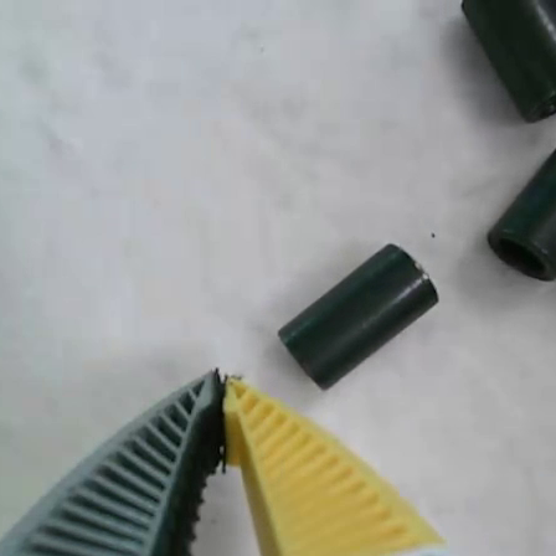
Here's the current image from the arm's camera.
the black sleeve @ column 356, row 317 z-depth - 13.6 centimeters
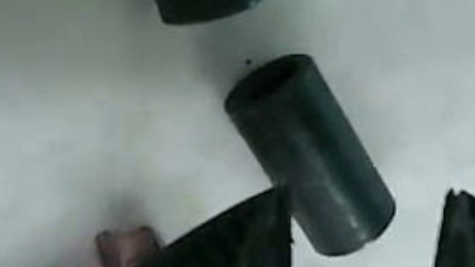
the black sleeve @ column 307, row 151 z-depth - 14.0 centimeters
